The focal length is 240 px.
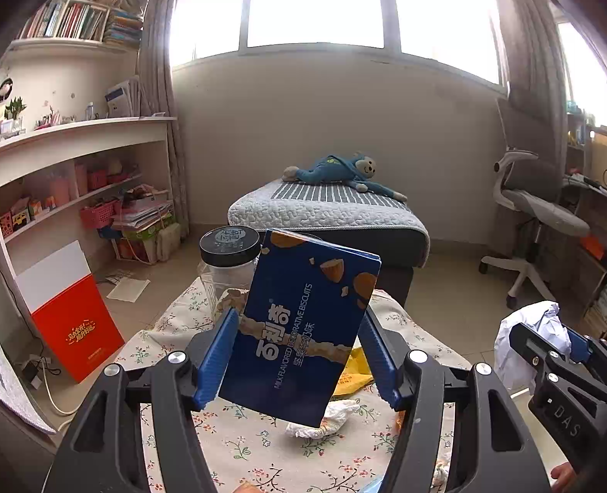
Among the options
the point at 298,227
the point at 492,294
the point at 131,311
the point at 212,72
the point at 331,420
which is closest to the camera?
the point at 331,420

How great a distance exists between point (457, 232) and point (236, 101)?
141.4cm

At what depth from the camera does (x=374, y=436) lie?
21.5cm

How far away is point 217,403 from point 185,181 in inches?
50.05

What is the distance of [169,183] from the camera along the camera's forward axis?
1.12 meters

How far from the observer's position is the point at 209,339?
0.08m

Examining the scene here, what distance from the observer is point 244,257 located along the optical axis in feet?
1.03

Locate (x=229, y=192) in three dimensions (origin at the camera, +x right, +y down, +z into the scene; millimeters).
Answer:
(-403, -299, 1243)

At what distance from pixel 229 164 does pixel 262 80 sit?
486 millimetres

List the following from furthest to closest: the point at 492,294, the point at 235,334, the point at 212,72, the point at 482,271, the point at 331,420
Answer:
the point at 482,271 → the point at 212,72 → the point at 492,294 → the point at 331,420 → the point at 235,334

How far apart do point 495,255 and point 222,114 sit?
1762mm

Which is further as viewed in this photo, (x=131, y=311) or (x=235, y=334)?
(x=131, y=311)

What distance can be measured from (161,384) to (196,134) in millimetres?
1353

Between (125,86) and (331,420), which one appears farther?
(125,86)

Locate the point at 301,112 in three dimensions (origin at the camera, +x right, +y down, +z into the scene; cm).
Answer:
(-0.6, -65.3, 102.7)

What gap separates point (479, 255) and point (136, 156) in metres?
2.13

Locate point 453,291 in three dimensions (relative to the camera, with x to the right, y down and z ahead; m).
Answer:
(0.677, 0.198, 0.909)

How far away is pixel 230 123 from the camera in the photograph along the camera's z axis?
107.4 cm

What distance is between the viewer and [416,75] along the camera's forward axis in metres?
0.86

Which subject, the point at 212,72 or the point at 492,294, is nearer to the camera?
the point at 492,294

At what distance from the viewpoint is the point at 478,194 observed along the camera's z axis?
1071 millimetres

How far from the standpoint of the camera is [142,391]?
0.181ft

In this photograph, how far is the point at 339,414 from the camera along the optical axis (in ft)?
0.74
